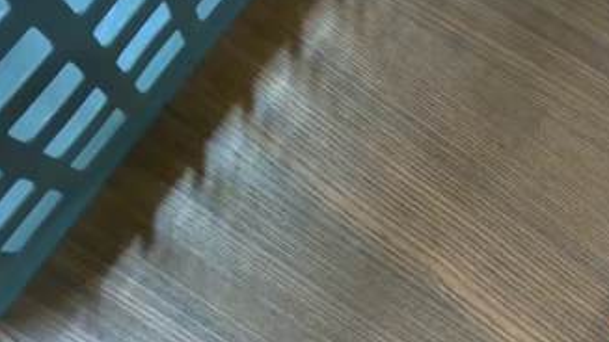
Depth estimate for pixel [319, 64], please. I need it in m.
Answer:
0.295
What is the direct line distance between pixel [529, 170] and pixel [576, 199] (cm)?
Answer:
2.6
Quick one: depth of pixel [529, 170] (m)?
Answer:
0.270
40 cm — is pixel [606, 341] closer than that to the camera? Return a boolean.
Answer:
true
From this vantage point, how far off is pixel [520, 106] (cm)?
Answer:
27.9
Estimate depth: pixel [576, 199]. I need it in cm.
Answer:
26.4
